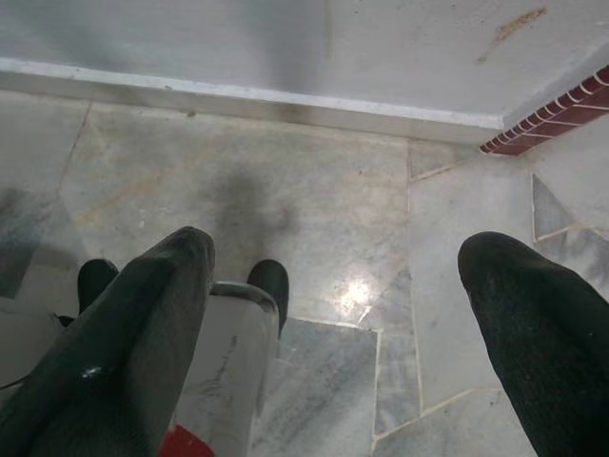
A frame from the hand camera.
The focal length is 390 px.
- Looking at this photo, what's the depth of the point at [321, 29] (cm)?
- 40.4 cm
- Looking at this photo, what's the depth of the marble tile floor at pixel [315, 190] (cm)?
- 64.9 cm
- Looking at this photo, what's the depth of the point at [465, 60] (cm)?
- 42.5 cm
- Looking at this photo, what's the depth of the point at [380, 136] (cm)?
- 65.2 cm
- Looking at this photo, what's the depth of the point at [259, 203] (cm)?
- 64.9 cm
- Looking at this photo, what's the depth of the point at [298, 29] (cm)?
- 41.1 cm
